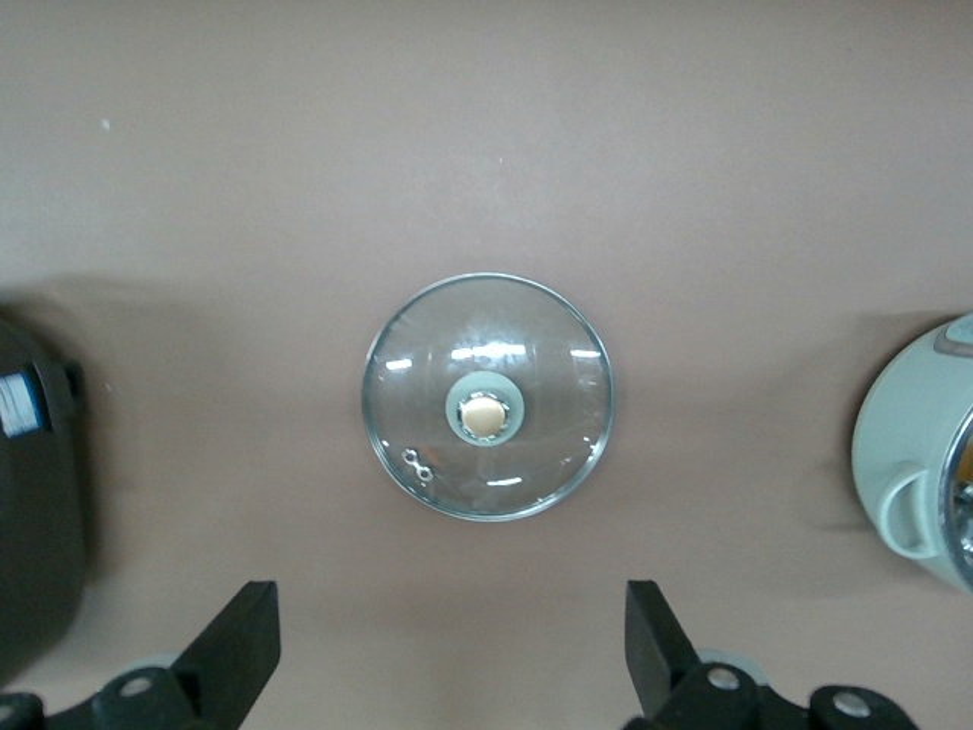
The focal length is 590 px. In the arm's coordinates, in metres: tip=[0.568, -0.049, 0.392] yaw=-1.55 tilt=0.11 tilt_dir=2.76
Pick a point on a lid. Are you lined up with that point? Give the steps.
Lid: at (488, 402)
Spot straight below the gripper: (498, 357)
Gap right in the image ≈ -0.009 m
Gap up in the image ≈ -0.040 m
Image right, in the arm's axes = (cos(yaw), sin(yaw)) = (cos(-1.55), sin(-1.55)) = (0.021, -1.000)
Image up, in the arm's axes = (-sin(yaw), cos(yaw)) = (1.000, 0.021)
Move = gap right × image right + gap up × image up = -0.009 × (0.021, -1.000) + (-0.040) × (1.000, 0.021) = (-0.040, 0.008) m
Target = tip + move = (0.568, -0.049) + (-0.040, 0.008) = (0.528, -0.041) m
Length of the move = √((-0.040)² + 0.008²) = 0.041 m
Lined up (within 0.02 m)? 0.041 ≥ 0.02, so no
